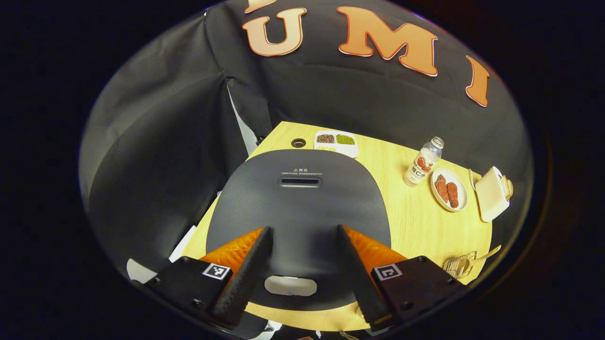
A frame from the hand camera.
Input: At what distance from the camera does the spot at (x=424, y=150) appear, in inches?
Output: about 12.0 inches
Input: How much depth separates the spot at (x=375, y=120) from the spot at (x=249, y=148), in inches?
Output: about 25.7 inches
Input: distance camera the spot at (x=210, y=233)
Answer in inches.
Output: about 6.0 inches
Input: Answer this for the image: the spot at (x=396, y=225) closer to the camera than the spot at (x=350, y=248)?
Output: no
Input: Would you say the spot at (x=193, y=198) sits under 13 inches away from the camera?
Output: no
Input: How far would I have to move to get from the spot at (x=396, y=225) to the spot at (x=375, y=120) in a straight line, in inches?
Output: about 17.8 inches
